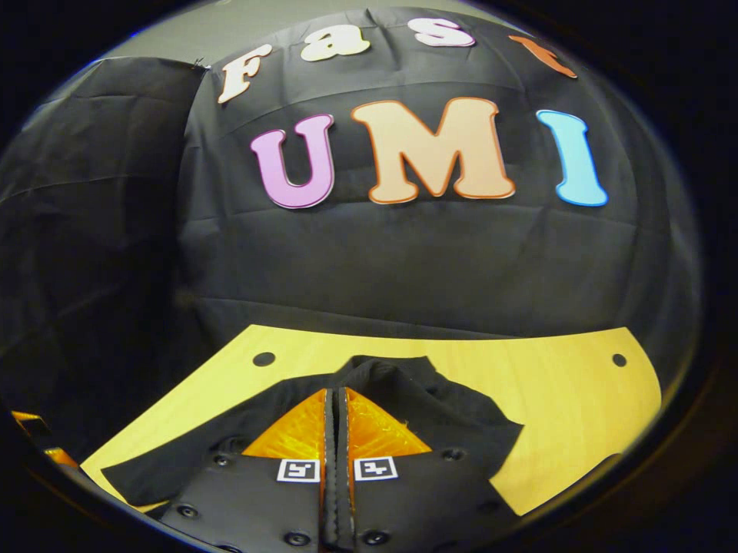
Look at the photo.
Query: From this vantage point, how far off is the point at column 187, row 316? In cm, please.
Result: Approximately 81.1 centimetres
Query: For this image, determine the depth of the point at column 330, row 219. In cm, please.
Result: Approximately 64.5 centimetres
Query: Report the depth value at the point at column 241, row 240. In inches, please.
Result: Approximately 28.9 inches
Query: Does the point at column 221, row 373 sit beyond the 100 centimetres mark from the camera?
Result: Nope
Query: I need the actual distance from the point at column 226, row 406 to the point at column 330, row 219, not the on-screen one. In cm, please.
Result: Approximately 54.5 centimetres
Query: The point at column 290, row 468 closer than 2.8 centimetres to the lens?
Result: Nope
